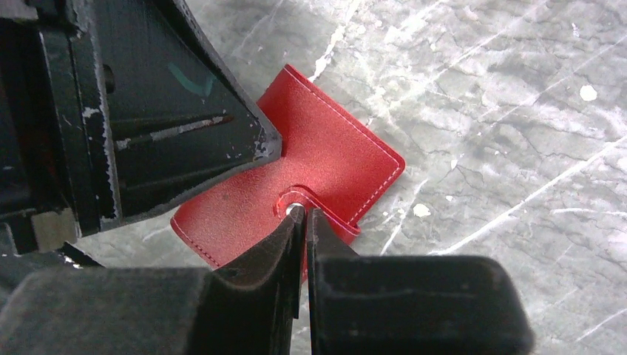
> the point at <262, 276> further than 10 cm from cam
No
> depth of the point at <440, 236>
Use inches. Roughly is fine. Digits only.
7
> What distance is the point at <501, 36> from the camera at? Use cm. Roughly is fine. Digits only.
15
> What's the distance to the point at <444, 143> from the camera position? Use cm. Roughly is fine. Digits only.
16
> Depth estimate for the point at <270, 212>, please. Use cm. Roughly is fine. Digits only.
16
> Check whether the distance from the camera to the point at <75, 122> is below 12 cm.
Yes
